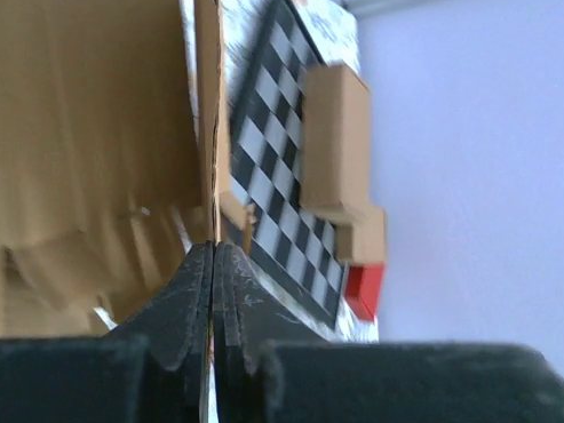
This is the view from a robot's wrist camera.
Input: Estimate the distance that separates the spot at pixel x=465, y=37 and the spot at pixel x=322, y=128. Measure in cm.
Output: 36.7 cm
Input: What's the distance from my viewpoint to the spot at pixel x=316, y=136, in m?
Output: 0.594 m
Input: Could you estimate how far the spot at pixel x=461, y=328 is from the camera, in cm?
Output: 84.3 cm
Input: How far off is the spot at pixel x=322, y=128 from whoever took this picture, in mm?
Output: 592 mm
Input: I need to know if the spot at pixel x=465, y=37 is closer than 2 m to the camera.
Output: Yes
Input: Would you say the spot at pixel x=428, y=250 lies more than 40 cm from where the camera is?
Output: Yes
